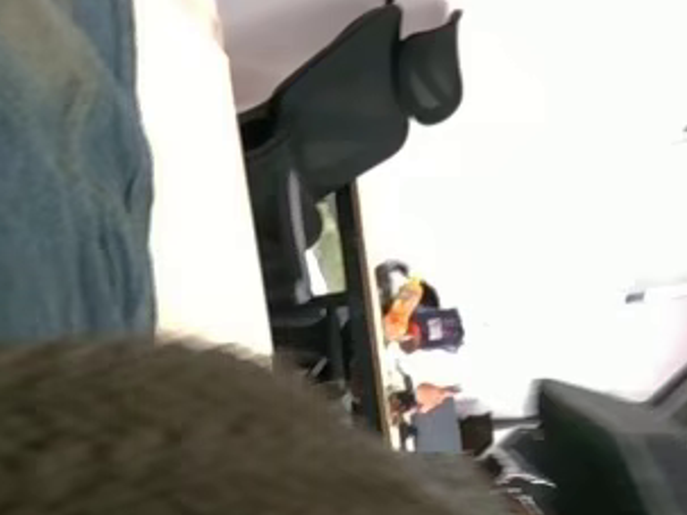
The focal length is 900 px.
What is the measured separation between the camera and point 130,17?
0.46 m

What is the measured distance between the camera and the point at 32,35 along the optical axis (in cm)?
33.0

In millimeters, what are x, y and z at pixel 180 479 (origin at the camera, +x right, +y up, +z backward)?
(-13, -17, -68)

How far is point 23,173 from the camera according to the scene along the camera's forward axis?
307 mm

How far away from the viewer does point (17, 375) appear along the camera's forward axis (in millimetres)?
70

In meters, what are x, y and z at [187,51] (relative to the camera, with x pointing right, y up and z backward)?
(-0.111, 0.142, -0.639)

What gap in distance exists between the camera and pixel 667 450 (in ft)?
0.26

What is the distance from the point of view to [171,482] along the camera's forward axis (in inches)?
2.67

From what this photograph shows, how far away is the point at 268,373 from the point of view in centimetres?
8.5

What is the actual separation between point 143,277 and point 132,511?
0.36 metres

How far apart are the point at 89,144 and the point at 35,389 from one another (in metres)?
0.32

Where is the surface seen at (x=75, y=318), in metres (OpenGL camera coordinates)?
(-0.099, -0.023, -0.327)

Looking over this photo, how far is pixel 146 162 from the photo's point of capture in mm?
443

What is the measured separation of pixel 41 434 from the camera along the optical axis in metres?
0.07
